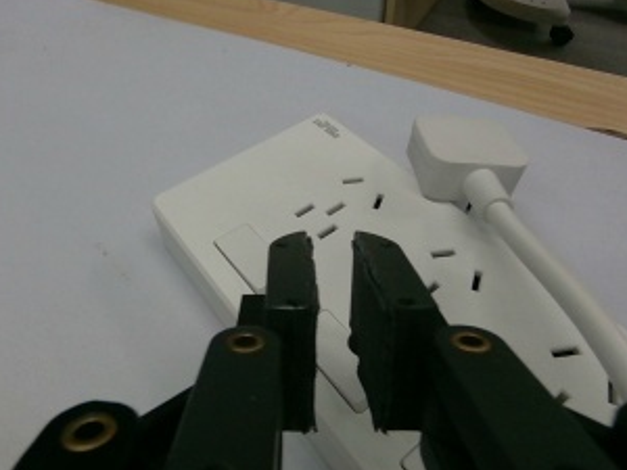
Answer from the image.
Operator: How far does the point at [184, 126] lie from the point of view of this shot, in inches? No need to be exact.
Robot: 9 inches.
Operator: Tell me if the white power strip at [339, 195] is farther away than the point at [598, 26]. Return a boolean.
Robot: False
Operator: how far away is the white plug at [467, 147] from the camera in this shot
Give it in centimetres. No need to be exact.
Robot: 16 centimetres.
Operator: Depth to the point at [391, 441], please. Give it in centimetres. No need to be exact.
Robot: 11 centimetres.
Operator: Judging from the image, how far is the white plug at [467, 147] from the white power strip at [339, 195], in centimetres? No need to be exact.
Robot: 5 centimetres.
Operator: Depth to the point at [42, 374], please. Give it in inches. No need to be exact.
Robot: 6 inches.
